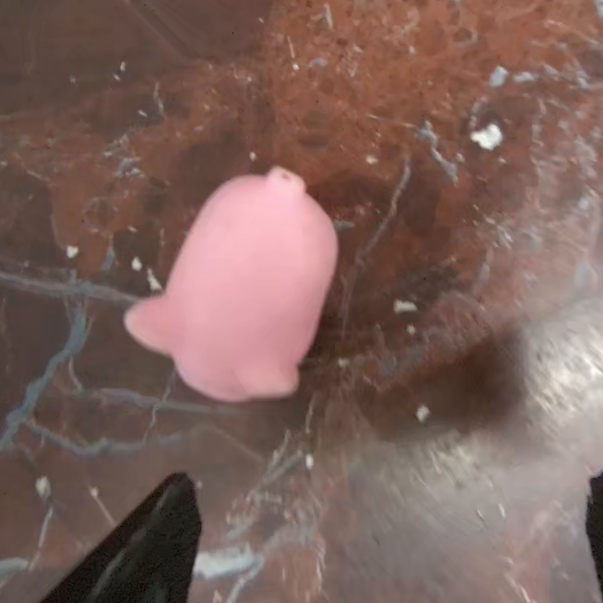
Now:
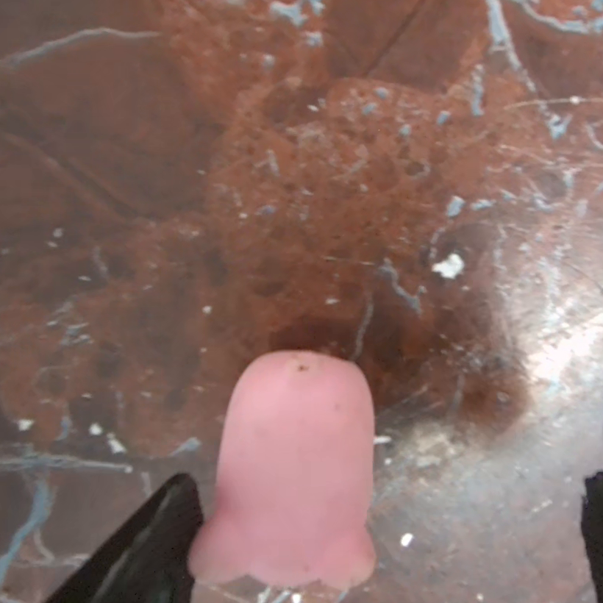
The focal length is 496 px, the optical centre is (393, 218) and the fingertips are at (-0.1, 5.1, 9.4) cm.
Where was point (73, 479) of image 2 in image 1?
[109, 311]
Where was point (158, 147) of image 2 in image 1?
out of view
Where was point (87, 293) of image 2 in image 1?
[144, 128]
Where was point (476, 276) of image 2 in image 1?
[513, 150]
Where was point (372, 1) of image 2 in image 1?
out of view
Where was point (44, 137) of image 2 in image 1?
out of view
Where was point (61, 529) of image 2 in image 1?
[93, 360]
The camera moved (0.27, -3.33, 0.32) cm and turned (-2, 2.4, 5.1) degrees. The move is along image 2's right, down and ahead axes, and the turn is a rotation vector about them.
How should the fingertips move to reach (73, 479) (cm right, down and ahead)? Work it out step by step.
Match in image 1: (109, 311)
Lens distortion: small
Without the rotation = (109, 311) rotated by (2, -2.4, -5.1) degrees = (92, 321)
Shift in y = 321 - 479 = -158 px
Pixels from centre = 321 - 218 = 103 px
Depth = (focal length * move down - pixels from centre * move ahead) / shift = (496 * (-3.33) - 103 * 0.32) / (-158) = (-1651.68 - 32.96) / (-158) = -1684.64 / (-158) = 10.7 cm
Right of the camera: about -7.0 cm
Down from the camera: about 5.2 cm
From the fingertips = (right, down, depth) - fingertips = (-7.0, 5.2, 10.7) - (-0.1, 5.1, 9.4) = (-6.9, 0.1, 1.3) cm
If I closed now, would that point be between the fingertips? no
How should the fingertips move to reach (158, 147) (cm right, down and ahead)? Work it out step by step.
Match in image 1: out of view, so can't triangulate
Depth: about 10.4 cm
Right of the camera = (x - centre x) * depth / focal length = (158 - 393) * 10.4 / 496 = -4.9 cm
Down from the camera = (y - centre y) * depth / focal length = (147 - 218) * 10.4 / 496 = -1.5 cm
From the fingertips = (right, down, depth) - fingertips = (-4.9, -1.5, 10.4) - (-0.1, 5.1, 9.4) = (-4.8, -6.6, 1.0) cm
If I closed now, would that point be between the fingertips? no
